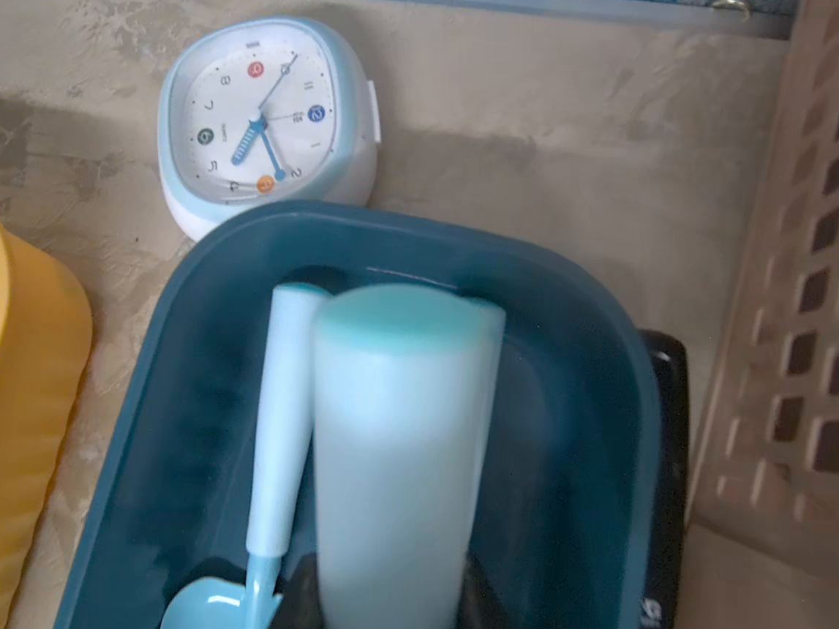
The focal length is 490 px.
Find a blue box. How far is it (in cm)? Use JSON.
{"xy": [560, 543], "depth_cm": 18.8}
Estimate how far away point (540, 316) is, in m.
0.19
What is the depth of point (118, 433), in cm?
16.2
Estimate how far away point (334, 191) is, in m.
0.21
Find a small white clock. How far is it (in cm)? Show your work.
Location: (268, 107)
Edge pixels: (158, 144), (375, 99)
Span in the image = √((375 − 158)² + (144 − 99)²) = 222 px
True span ≈ 9.7 cm
Depth = focal length × true span / span in the image = 490 × 9.7 / 222 = 21.4 cm
